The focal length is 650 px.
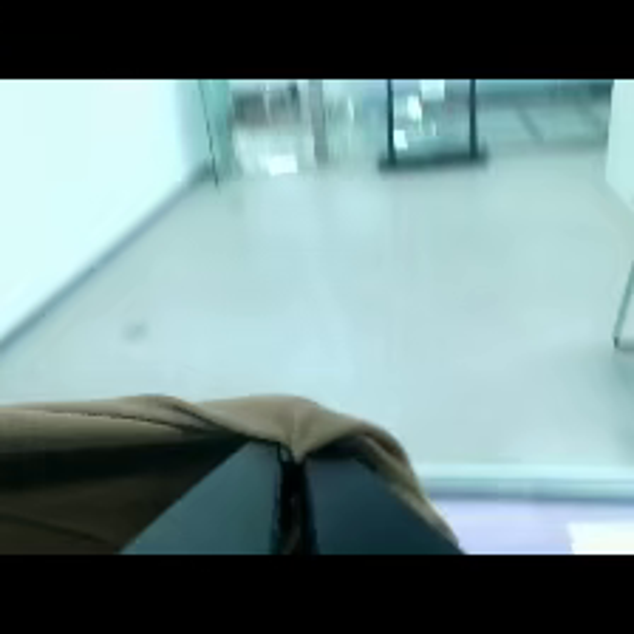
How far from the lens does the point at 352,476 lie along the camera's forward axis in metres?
0.151

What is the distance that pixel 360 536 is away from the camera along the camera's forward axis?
0.126m

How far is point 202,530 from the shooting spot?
128 mm

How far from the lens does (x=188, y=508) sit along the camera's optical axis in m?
0.132

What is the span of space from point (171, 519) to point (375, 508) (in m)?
0.042

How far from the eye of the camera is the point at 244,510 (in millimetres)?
132

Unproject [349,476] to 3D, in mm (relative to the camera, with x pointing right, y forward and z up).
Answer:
(17, 151, -29)

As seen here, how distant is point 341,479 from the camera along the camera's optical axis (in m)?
0.149

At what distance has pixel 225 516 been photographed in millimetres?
130

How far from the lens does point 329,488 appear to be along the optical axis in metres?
0.146

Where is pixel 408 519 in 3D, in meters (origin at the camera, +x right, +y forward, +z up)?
(0.026, 0.129, -0.033)

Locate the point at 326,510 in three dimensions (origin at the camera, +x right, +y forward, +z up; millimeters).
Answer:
(11, 136, -33)

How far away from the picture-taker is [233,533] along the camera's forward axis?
127 millimetres
